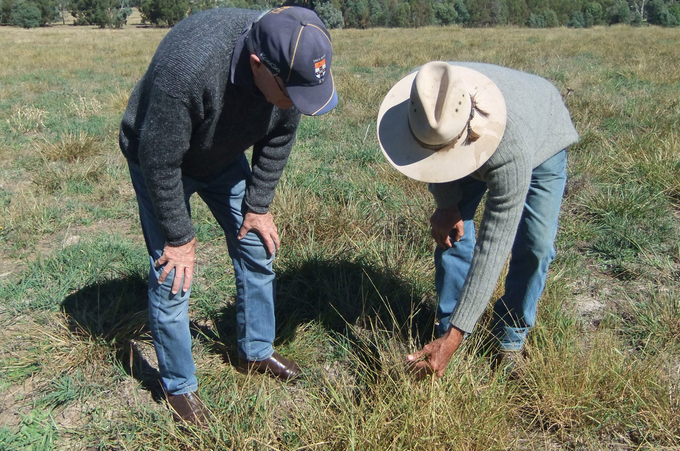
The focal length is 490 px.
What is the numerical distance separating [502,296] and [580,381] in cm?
49

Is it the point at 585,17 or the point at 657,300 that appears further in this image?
the point at 585,17

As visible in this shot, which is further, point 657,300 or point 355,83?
point 355,83

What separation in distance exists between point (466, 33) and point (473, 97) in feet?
65.8

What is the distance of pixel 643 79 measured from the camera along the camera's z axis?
8040 millimetres

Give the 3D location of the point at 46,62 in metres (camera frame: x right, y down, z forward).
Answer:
(-7.81, -4.34, 13.16)

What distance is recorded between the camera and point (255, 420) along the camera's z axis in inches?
74.8

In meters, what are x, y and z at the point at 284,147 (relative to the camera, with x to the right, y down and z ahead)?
(-0.23, -0.32, 2.06)

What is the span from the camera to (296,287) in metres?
2.90

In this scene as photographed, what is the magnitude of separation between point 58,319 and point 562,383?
2.44 m

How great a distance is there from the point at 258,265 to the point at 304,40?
1.03 metres

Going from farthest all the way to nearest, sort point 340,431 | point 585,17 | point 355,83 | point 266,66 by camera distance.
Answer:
1. point 585,17
2. point 355,83
3. point 340,431
4. point 266,66

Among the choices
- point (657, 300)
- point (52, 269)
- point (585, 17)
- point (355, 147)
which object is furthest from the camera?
point (585, 17)

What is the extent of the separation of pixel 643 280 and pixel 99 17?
66361 millimetres

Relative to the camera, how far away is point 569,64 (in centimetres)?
1014

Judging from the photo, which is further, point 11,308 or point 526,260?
point 11,308

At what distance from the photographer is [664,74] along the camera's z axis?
8.18 m

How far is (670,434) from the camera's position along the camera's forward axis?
5.74 feet

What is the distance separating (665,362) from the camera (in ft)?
6.71

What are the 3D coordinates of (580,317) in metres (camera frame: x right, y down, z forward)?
(1.29, 0.50, 2.64)

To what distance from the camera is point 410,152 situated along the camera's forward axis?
163 cm

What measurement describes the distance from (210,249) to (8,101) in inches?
261

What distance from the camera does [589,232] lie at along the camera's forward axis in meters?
3.42
